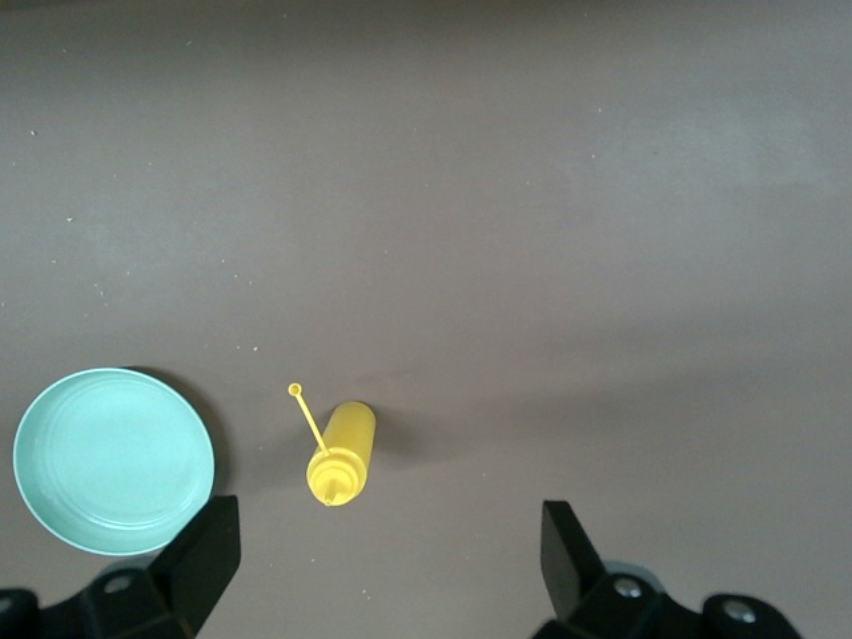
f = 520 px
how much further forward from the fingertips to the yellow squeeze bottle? 23.2 cm more.
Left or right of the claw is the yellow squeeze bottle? That's left.
